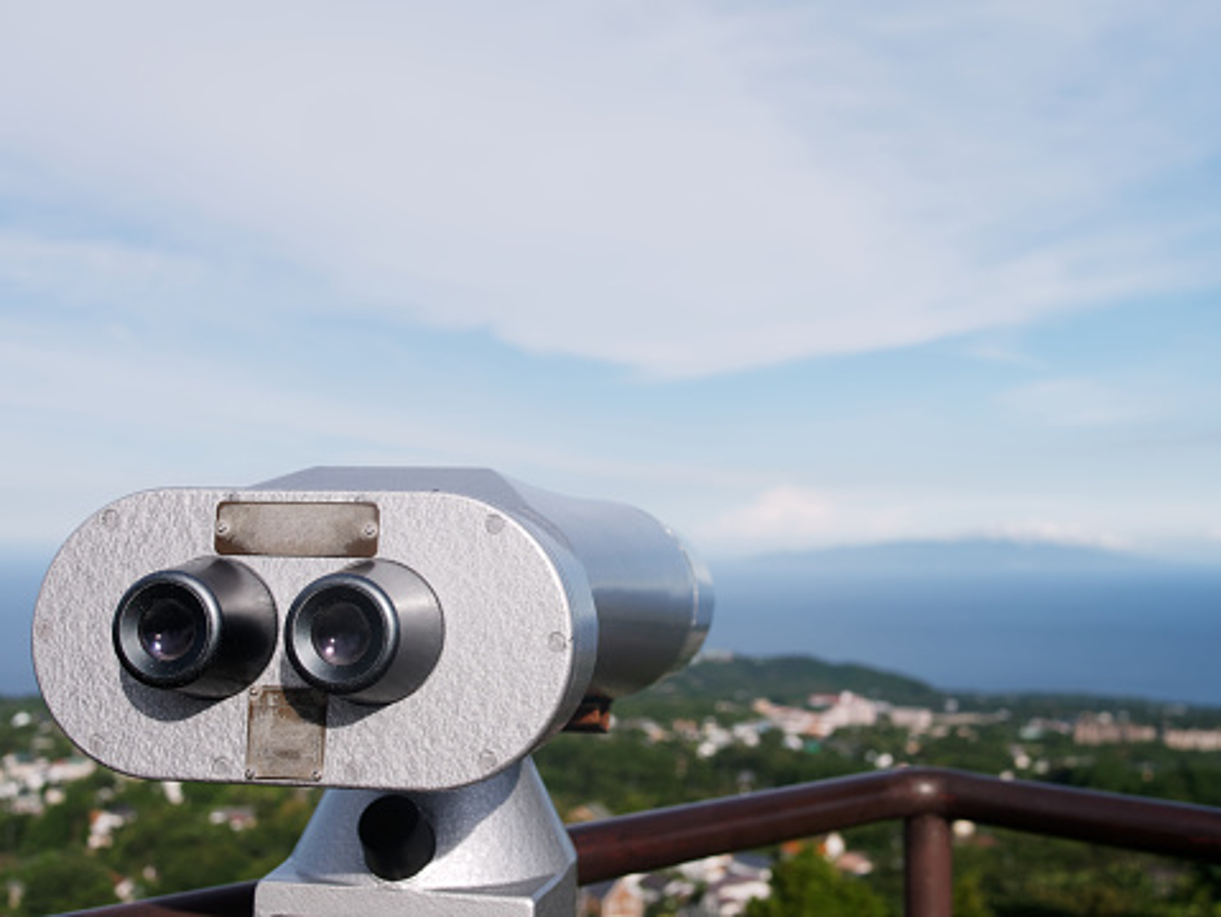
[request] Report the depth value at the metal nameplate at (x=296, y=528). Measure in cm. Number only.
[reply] 71.9
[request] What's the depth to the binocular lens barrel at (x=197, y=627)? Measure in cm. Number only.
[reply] 68.5
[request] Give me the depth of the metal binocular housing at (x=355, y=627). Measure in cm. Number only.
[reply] 69.2
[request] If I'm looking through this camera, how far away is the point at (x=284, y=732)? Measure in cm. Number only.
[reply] 70.6
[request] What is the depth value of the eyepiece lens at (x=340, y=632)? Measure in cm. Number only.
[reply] 69.8
